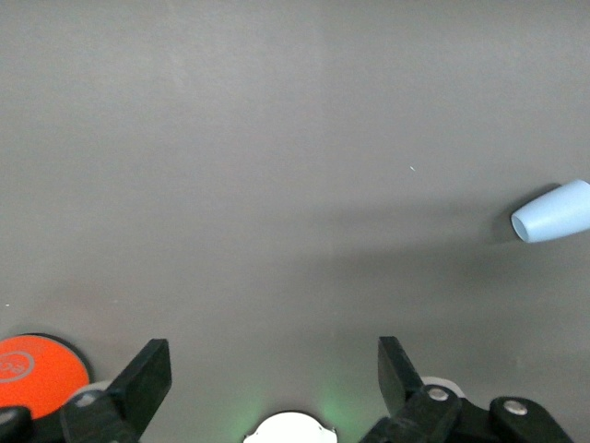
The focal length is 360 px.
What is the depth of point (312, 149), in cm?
55.6
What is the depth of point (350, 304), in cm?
63.4
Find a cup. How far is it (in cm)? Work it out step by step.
Position in the image: (554, 212)
Endpoints: (547, 192), (560, 237)
Size in the image = sqrt((560 - 547)**2 + (237 - 192)**2) = 47 px
Actual size ~ 7.4 cm
Depth = focal length * actual size / size in the image = 360 * 7.4 / 47 = 56.7 cm
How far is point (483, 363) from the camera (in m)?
0.680
